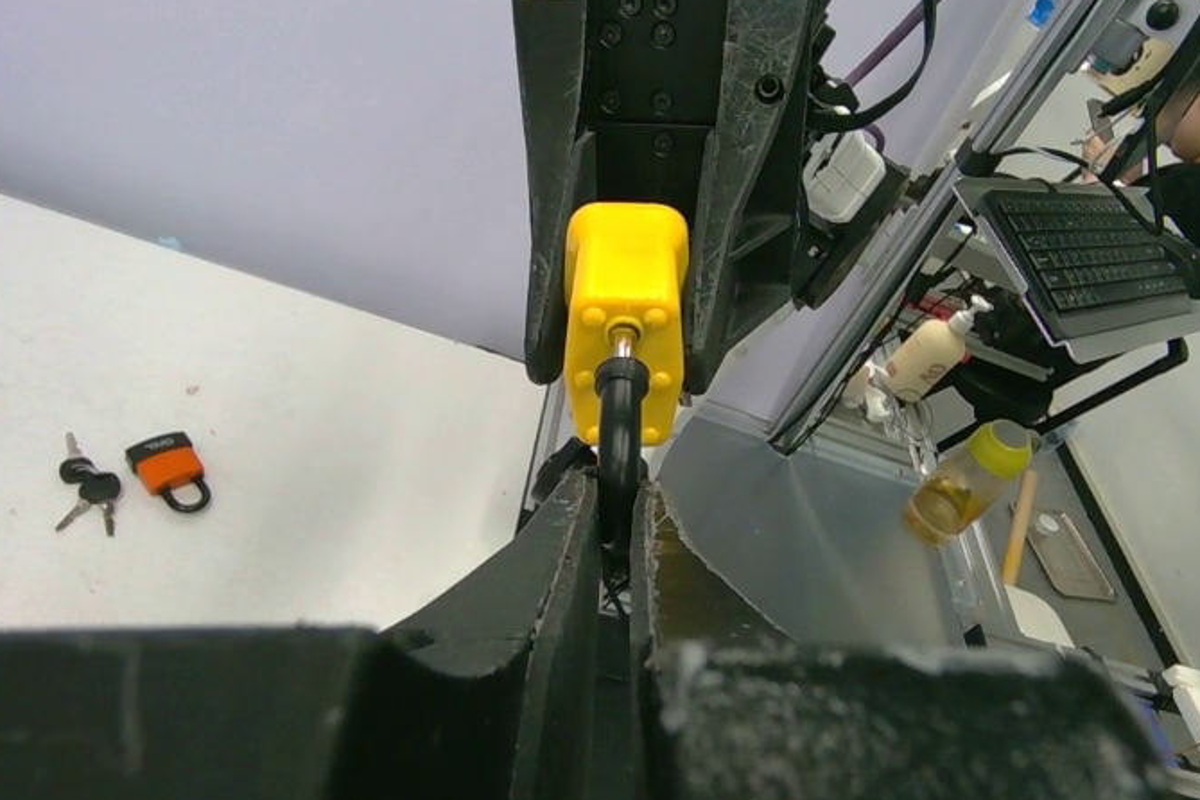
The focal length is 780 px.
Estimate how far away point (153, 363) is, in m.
0.706
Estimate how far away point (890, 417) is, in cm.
113.7
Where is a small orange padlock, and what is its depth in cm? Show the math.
Position in the image: (160, 458)
Opposite edges: (152, 438), (189, 512)
Span in pixels = √((189 − 152)² + (512 − 438)²) = 83 px
Actual span ≈ 6.8 cm
Depth = focal length × actual span ÷ span in pixels = 780 × 6.8 ÷ 83 = 63.9 cm
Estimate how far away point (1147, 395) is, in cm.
252.1
